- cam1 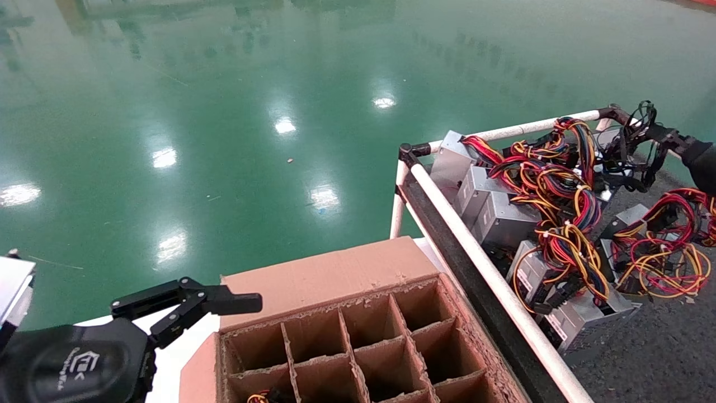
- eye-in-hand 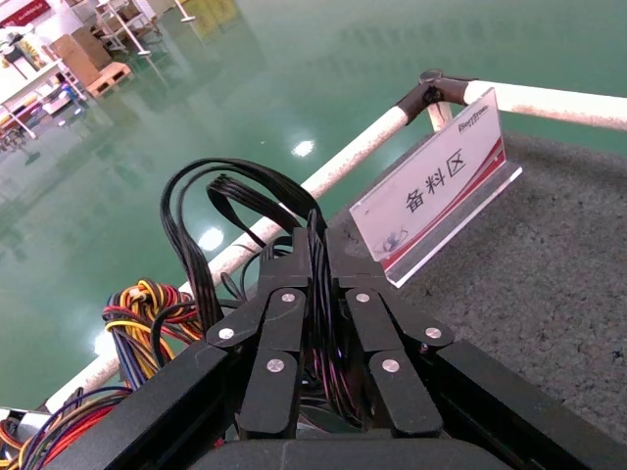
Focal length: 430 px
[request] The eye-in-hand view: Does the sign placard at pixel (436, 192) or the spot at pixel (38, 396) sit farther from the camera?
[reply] The spot at pixel (38, 396) is the more distant one.
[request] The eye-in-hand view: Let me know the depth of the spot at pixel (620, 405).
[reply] That's 345mm.
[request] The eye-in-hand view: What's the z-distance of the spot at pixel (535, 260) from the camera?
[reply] Roughly 463mm from the viewpoint.
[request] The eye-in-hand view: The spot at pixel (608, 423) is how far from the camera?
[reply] That's 340mm.
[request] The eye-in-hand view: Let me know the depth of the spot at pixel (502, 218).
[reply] Depth: 516mm.
